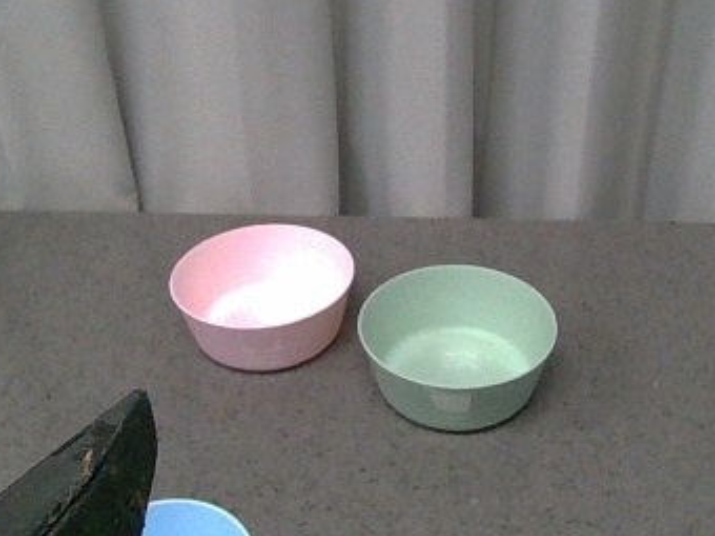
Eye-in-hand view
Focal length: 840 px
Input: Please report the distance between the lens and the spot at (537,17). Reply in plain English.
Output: Estimated at 640 millimetres.
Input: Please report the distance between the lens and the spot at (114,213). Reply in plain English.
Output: Estimated at 741 millimetres.
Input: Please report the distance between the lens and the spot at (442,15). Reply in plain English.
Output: Estimated at 620 millimetres.
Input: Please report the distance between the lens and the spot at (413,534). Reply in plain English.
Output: Estimated at 435 millimetres.
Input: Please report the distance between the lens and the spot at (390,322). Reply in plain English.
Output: Estimated at 549 millimetres.
